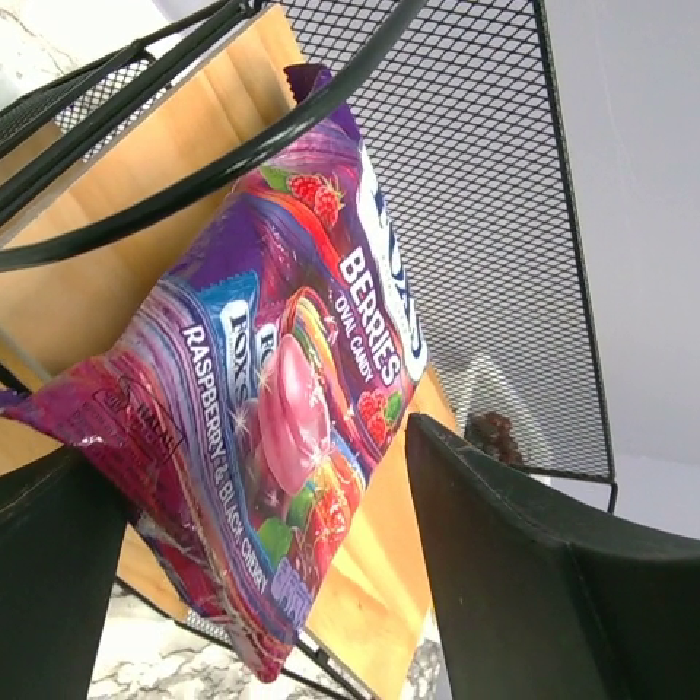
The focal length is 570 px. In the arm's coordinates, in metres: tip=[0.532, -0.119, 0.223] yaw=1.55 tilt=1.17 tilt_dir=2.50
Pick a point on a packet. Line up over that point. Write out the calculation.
Packet: pixel (241, 411)
Where the gripper would land: (271, 428)
Gap right in the image ≈ -0.018 m
Gap up in the image ≈ 0.007 m
Image right, in the arm's axes = (cos(yaw), sin(yaw)) = (cos(1.55), sin(1.55)) = (0.021, 1.000)
Image up, in the arm's axes = (-sin(yaw), cos(yaw)) = (-1.000, 0.021)
Move = gap right · image right + gap up · image up = -0.018 · (0.021, 1.000) + 0.007 · (-1.000, 0.021) = (-0.007, -0.018) m
New position = tip + move = (0.532, -0.119) + (-0.007, -0.018) = (0.525, -0.137) m
Distance to move = √((-0.007)² + (-0.018)²) = 0.019 m
Lined up to begin with (within 0.02 m)? 0.019 < 0.02, so yes
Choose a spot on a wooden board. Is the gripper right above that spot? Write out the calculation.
Wooden board: pixel (50, 317)
Where the gripper would land: (271, 428)
Gap right in the image ≈ -0.041 m
Gap up in the image ≈ 0.028 m
Image right, in the arm's axes = (cos(yaw), sin(yaw)) = (cos(1.55), sin(1.55)) = (0.021, 1.000)
Image up, in the arm's axes = (-sin(yaw), cos(yaw)) = (-1.000, 0.021)
Move = gap right · image right + gap up · image up = -0.041 · (0.021, 1.000) + 0.028 · (-1.000, 0.021) = (-0.029, -0.040) m
New position = tip + move = (0.532, -0.119) + (-0.029, -0.040) = (0.503, -0.159) m
Distance to move = √((-0.029)² + (-0.040)²) = 0.049 m
Lined up (within 0.02 m)? 0.049 ≥ 0.02, so no
